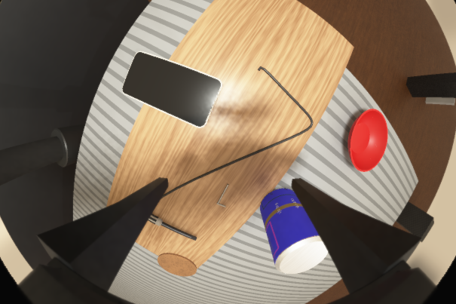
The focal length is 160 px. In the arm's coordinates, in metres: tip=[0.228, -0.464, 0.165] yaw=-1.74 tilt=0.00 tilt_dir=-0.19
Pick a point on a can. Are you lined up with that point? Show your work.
Can: at (290, 232)
Going straight down, the gripper lands at: (230, 146)
Offset right in the image ≈ 0.065 m
Offset up in the image ≈ -0.071 m
Image right, in the arm's axes = (cos(yaw), sin(yaw)) = (cos(-1.74), sin(-1.74)) = (-0.168, -0.986)
Image up, in the arm's axes = (-sin(yaw), cos(yaw)) = (0.986, -0.168)
Move = offset right × image right + offset up × image up = 0.065 × (-0.168, -0.986) + (-0.071) × (0.986, -0.168) = (-0.081, -0.052) m
Goal = tip + move = (0.228, -0.464) + (-0.081, -0.052) = (0.147, -0.516) m
Length of the move = √((-0.081)² + (-0.052)²) = 0.096 m
Lined up (within 0.02 m)? 0.096 ≥ 0.02, so no
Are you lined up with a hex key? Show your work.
Hex key: at (221, 195)
Going straight down, the gripper lands at: (230, 146)
Offset right in the image ≈ -0.012 m
Offset up in the image ≈ -0.078 m
Image right, in the arm's axes = (cos(yaw), sin(yaw)) = (cos(-1.74), sin(-1.74)) = (-0.168, -0.986)
Image up, in the arm's axes = (-sin(yaw), cos(yaw)) = (0.986, -0.168)
Move = offset right × image right + offset up × image up = -0.012 × (-0.168, -0.986) + (-0.078) × (0.986, -0.168) = (-0.075, 0.025) m
Goal = tip + move = (0.228, -0.464) + (-0.075, 0.025) = (0.153, -0.439) m
Length of the move = √((-0.075)² + 0.025²) = 0.079 m
Lined up (within 0.02 m)? 0.079 ≥ 0.02, so no
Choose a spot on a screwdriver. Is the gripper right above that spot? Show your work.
Screwdriver: at (160, 222)
Going straight down, the gripper lands at: (230, 146)
Offset right in the image ≈ -0.121 m
Offset up in the image ≈ -0.139 m
Image right, in the arm's axes = (cos(yaw), sin(yaw)) = (cos(-1.74), sin(-1.74)) = (-0.168, -0.986)
Image up, in the arm's axes = (-sin(yaw), cos(yaw)) = (0.986, -0.168)
Move = offset right × image right + offset up × image up = -0.121 × (-0.168, -0.986) + (-0.139) × (0.986, -0.168) = (-0.117, 0.143) m
Goal = tip + move = (0.228, -0.464) + (-0.117, 0.143) = (0.111, -0.321) m
Length of the move = √((-0.117)² + 0.143²) = 0.185 m
Lined up (within 0.02 m)? 0.185 ≥ 0.02, so no
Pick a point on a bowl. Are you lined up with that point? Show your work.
Bowl: at (368, 139)
Going straight down, the gripper lands at: (230, 146)
Offset right in the image ≈ 0.257 m
Offset up in the image ≈ 0.008 m
Image right, in the arm's axes = (cos(yaw), sin(yaw)) = (cos(-1.74), sin(-1.74)) = (-0.168, -0.986)
Image up, in the arm's axes = (-sin(yaw), cos(yaw)) = (0.986, -0.168)
Move = offset right × image right + offset up × image up = 0.257 × (-0.168, -0.986) + 0.008 × (0.986, -0.168) = (-0.035, -0.255) m
Goal = tip + move = (0.228, -0.464) + (-0.035, -0.255) = (0.193, -0.719) m
Length of the move = √((-0.035)² + (-0.255)²) = 0.257 m
Lined up (within 0.02 m)? 0.257 ≥ 0.02, so no
